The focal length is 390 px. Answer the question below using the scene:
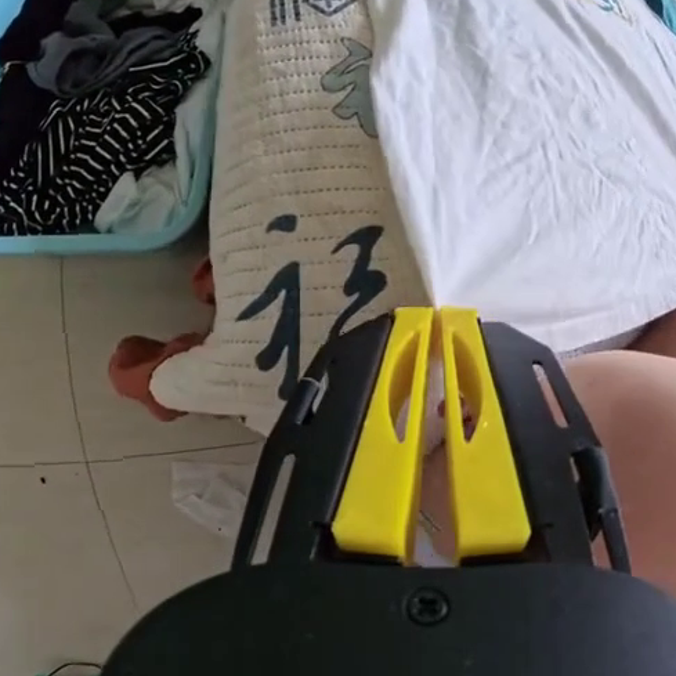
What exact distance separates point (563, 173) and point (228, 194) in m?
0.250

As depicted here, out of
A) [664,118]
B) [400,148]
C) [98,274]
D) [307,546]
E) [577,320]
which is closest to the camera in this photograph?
[307,546]

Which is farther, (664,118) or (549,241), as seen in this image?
(664,118)

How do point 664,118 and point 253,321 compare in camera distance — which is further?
point 664,118

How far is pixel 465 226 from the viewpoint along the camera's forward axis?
0.224 metres

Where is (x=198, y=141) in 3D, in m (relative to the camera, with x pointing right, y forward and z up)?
(-0.181, 0.431, 0.230)

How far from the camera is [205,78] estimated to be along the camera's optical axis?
1.400 feet

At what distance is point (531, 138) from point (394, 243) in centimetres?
14.7

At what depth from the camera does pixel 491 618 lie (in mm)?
44

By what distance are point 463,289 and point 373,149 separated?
0.334ft

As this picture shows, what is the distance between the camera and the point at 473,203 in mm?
226

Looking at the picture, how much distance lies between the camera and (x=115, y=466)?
2.088 feet

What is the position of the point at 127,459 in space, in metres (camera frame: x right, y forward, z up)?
(-0.382, 0.643, -0.216)

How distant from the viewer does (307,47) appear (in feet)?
0.717

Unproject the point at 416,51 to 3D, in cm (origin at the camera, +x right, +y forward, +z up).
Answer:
(4.4, 21.9, 19.7)

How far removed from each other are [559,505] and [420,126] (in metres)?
0.226

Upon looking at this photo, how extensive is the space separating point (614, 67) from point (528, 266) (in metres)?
0.291

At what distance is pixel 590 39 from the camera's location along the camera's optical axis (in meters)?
0.267

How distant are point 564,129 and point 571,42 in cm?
12.1

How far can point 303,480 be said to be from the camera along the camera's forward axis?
76 mm

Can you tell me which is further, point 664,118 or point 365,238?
point 664,118

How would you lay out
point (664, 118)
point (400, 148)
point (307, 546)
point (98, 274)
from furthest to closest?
point (98, 274), point (664, 118), point (400, 148), point (307, 546)

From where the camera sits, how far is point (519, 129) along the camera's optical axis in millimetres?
238
